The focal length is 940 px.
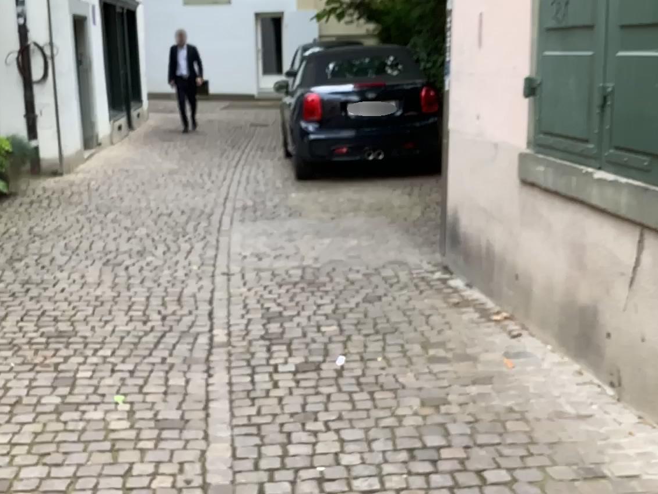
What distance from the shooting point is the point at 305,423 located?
364 centimetres

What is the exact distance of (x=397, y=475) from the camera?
3.19 m

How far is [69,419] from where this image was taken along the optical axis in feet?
12.0

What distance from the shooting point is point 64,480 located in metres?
3.14

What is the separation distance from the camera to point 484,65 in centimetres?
503

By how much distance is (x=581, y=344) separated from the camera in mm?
4145

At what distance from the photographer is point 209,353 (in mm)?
4492

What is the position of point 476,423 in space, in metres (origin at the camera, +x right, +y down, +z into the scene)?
(0.56, 0.67, 3.60)

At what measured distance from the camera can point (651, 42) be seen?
346 centimetres

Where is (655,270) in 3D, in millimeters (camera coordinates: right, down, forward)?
(1185, 86, 3503)

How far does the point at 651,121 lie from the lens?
3.49 metres
